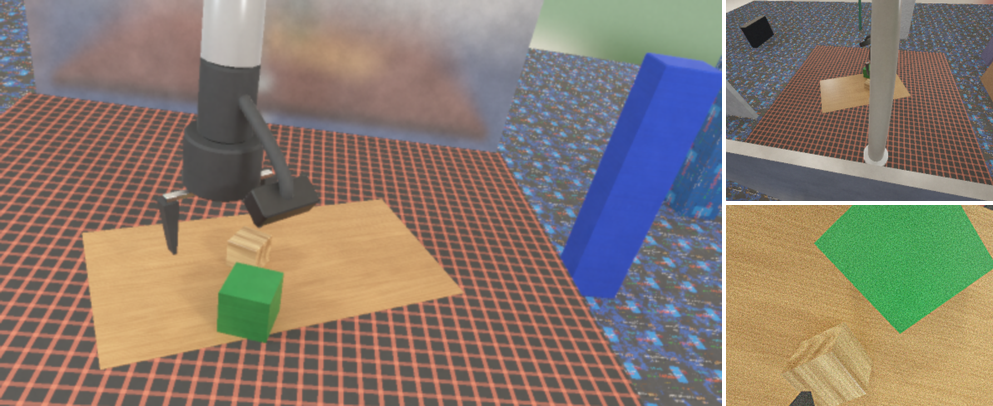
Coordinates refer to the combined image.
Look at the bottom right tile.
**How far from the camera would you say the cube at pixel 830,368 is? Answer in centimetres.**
roughly 16.9 centimetres

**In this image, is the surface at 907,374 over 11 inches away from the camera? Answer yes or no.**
no

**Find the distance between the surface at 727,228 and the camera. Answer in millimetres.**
roughly 187 millimetres

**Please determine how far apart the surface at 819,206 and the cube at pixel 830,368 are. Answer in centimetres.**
roughly 9.8 centimetres

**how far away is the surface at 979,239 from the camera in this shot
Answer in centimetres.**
roughly 10.6 centimetres

